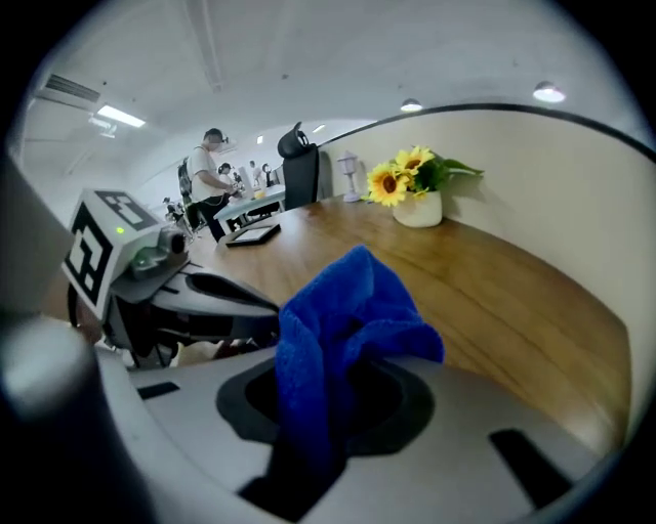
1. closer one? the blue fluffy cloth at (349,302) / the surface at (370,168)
blue fluffy cloth at (349,302)
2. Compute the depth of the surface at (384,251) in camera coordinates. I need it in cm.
26.6
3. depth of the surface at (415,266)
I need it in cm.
21.9
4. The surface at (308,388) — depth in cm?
6.6
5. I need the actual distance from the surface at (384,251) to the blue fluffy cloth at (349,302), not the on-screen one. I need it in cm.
19.2
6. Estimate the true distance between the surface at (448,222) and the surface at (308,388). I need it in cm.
41.9
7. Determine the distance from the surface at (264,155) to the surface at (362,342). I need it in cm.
493.0
